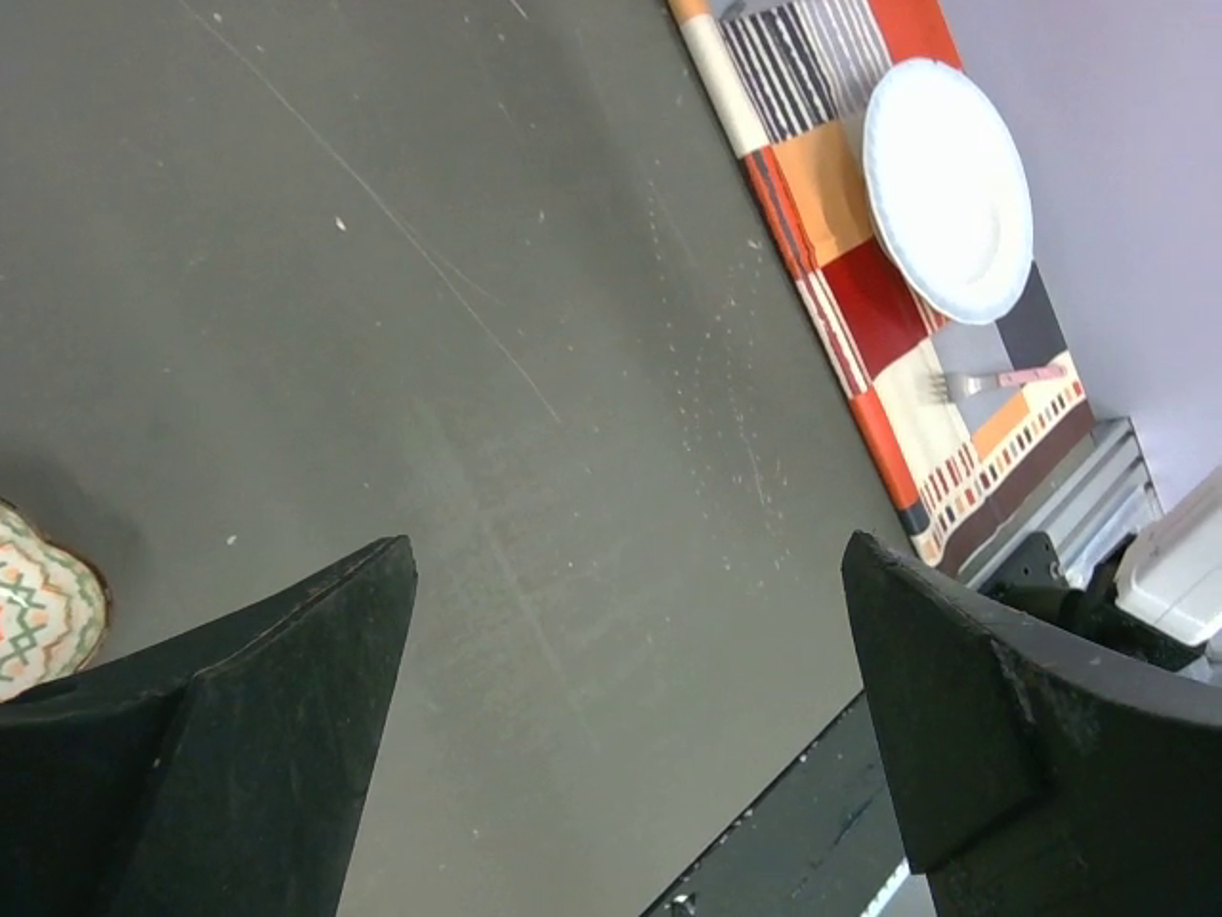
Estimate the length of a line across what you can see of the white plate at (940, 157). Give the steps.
True span ~ 20.7 cm
Opposite edges: (915, 60), (981, 323)
Span in pixels = sqrt((981 - 915)**2 + (323 - 60)**2) = 271 px
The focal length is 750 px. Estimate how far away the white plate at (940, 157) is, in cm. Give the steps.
Distance = focal length * true span / span in pixels = 750 * 20.7 / 271 = 57.3 cm
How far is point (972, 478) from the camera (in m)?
0.609
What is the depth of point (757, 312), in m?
0.505
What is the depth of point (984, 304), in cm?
58.5
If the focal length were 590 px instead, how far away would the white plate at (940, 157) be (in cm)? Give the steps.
Distance = focal length * true span / span in pixels = 590 * 20.7 / 271 = 45.1 cm
